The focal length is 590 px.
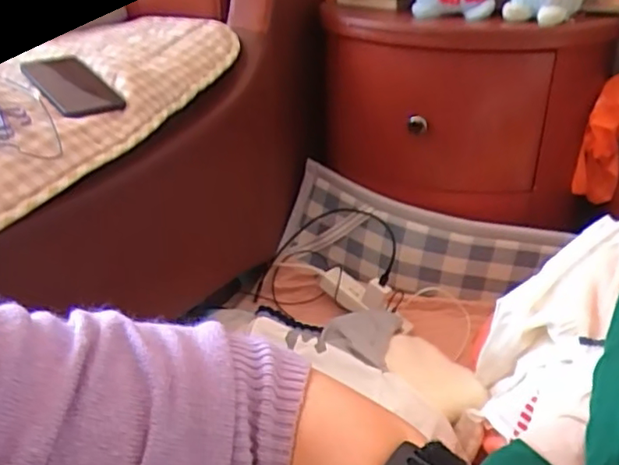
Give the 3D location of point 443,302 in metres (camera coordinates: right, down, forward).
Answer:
(0.251, 0.131, 1.119)

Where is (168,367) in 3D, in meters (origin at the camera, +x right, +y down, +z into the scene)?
(-0.060, 0.058, 0.254)

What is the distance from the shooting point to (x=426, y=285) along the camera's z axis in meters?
1.112

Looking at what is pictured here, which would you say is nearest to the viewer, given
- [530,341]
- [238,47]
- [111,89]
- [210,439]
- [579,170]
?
[210,439]

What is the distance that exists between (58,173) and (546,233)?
31.51 inches

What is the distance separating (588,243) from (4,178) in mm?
658

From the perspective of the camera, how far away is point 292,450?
0.260 meters

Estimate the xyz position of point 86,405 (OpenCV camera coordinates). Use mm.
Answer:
(-84, 65, 223)

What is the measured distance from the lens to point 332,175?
118.1 cm

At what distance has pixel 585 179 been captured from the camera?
1.103 m

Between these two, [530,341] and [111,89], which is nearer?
[530,341]

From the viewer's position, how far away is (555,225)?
1114 millimetres

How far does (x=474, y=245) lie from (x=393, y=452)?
0.852m

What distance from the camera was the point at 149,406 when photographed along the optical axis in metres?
0.237

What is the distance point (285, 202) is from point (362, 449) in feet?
4.069

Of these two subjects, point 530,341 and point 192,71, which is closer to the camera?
point 530,341

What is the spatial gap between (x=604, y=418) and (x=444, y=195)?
0.561 meters

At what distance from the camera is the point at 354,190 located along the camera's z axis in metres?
1.137

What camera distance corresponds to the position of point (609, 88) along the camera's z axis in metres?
1.044

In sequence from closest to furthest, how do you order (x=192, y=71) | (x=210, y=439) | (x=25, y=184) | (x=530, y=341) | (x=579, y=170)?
(x=210, y=439), (x=25, y=184), (x=530, y=341), (x=192, y=71), (x=579, y=170)

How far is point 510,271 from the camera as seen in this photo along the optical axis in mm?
1078

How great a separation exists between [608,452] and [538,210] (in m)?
0.638

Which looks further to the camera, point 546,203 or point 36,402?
point 546,203
